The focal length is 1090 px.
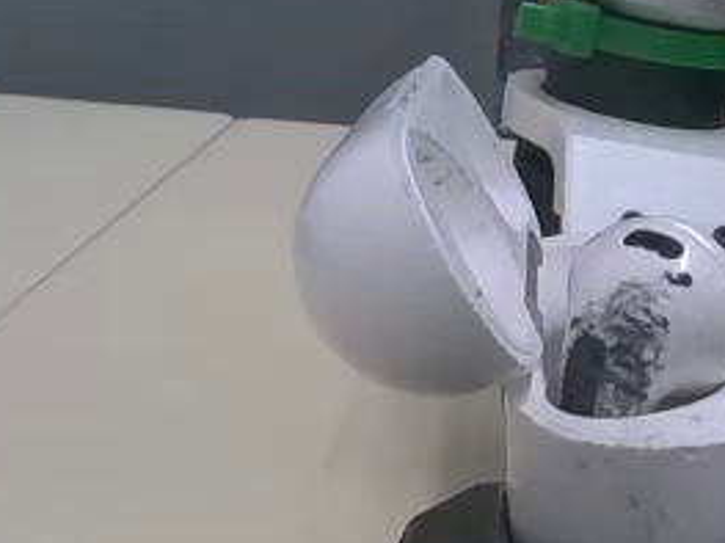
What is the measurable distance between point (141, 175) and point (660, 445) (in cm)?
53.6

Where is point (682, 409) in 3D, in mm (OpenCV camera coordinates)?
(22, 10, 74)

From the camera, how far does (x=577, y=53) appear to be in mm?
257

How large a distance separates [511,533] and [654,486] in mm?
14

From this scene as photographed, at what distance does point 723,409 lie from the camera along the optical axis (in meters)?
0.074

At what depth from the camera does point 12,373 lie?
0.393m

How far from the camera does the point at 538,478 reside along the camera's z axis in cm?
7.6

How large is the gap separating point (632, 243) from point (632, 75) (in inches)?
7.29

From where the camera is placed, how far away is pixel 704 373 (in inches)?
3.01

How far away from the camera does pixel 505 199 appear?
0.093 meters

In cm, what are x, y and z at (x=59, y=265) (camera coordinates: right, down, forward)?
(-12.4, 0.0, 48.0)

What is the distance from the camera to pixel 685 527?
0.072m

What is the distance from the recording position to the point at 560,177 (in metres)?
0.247

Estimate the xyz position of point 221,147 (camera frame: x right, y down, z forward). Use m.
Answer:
(-0.077, -0.067, 0.644)

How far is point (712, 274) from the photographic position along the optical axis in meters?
0.077
